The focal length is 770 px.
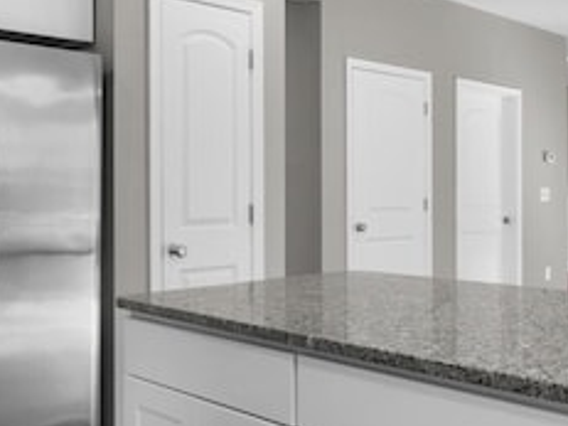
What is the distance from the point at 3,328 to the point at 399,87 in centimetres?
334

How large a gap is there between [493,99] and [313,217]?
2228 mm

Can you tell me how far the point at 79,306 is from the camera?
3140 millimetres

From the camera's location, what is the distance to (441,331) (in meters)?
1.52

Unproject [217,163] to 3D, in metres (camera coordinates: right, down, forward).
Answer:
(-0.27, -0.22, 3.56)

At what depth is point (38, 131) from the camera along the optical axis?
3.04m

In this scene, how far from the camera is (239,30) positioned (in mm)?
3650

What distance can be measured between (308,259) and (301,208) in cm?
34

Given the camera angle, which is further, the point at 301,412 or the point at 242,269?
the point at 242,269

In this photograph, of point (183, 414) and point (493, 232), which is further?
point (493, 232)

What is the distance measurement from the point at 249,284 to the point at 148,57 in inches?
54.3

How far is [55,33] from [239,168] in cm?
92

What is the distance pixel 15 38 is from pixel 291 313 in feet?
6.94

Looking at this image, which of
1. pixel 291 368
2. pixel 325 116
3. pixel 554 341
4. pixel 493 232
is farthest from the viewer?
pixel 493 232

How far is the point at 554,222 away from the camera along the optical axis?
22.6ft

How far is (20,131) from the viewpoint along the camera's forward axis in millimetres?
3003

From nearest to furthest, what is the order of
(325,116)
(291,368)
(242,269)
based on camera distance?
1. (291,368)
2. (242,269)
3. (325,116)

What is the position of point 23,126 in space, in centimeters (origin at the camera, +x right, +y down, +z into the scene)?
(-90, -31, 301)

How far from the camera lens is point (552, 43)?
22.4 ft

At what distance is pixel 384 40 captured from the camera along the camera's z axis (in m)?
5.40

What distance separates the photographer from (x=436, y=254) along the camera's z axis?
228 inches

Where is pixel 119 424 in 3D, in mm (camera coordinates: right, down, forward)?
(-621, 835, 3271)

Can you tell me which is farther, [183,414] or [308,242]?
[308,242]
